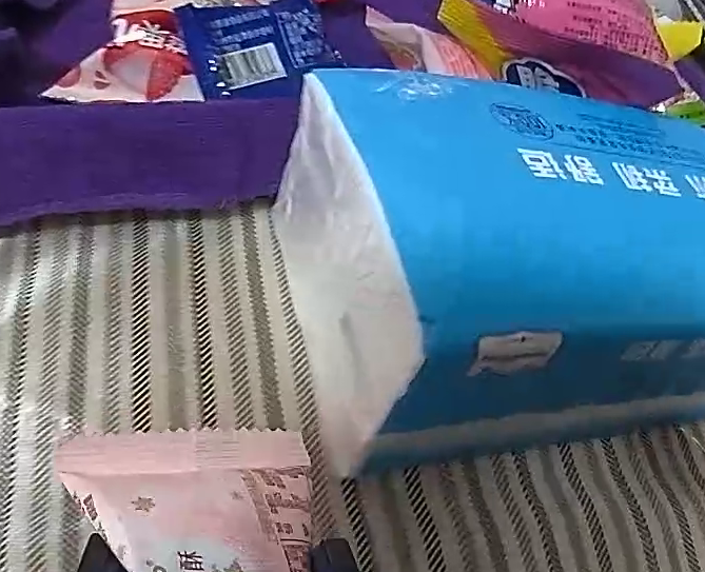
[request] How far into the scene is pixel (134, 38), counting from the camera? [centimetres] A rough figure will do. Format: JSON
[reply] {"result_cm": 20}
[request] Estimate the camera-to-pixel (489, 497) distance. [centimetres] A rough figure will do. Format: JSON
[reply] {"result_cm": 15}
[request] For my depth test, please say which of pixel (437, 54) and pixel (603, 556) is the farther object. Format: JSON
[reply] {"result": "pixel (437, 54)"}
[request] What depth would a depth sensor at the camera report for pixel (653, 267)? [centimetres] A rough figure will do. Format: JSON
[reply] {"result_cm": 13}
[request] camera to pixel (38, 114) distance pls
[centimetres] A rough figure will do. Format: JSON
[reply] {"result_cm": 15}
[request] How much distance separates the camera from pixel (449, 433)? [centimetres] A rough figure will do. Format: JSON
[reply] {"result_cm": 14}
